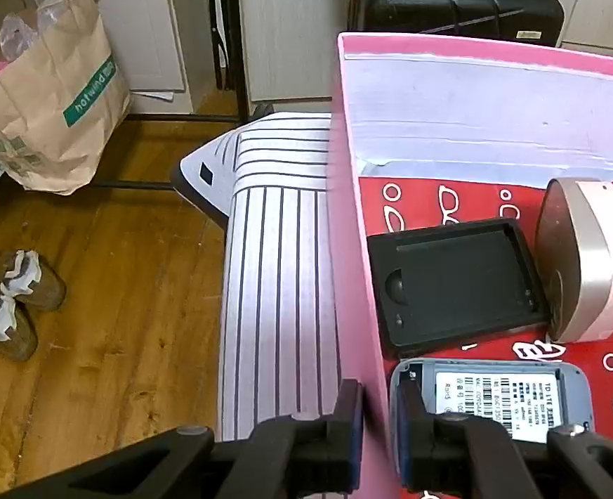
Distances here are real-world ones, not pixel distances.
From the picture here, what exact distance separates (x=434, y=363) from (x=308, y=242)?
0.099 m

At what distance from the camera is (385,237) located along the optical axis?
0.874ft

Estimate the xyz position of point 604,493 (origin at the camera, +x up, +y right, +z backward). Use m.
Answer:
(-0.035, 0.042, -0.061)

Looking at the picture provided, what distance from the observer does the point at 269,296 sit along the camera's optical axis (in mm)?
277

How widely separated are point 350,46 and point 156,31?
3.396 ft

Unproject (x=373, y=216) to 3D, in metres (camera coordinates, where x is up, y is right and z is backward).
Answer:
(0.018, 0.036, -0.279)

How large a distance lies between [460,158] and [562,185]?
8.2 centimetres

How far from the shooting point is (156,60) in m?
1.182

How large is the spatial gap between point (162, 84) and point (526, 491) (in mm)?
1318

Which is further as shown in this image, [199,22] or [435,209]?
[199,22]

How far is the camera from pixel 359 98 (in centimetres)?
26.2

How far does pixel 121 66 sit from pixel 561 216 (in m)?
1.219

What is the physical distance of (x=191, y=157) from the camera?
435 millimetres

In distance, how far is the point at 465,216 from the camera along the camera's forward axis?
285 millimetres

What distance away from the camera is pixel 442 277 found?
25.9cm

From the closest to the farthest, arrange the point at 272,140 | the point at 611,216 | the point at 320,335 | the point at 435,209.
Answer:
the point at 611,216, the point at 320,335, the point at 435,209, the point at 272,140

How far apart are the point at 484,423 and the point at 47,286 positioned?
3.628 ft

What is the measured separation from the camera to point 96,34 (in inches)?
36.96

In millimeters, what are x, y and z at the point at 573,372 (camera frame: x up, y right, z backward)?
(-60, 130, -228)

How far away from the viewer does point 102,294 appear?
105.5cm

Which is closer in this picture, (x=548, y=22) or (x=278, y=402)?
(x=278, y=402)

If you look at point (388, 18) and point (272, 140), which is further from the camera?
point (388, 18)

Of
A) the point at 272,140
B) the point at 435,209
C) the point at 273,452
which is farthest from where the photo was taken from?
the point at 272,140
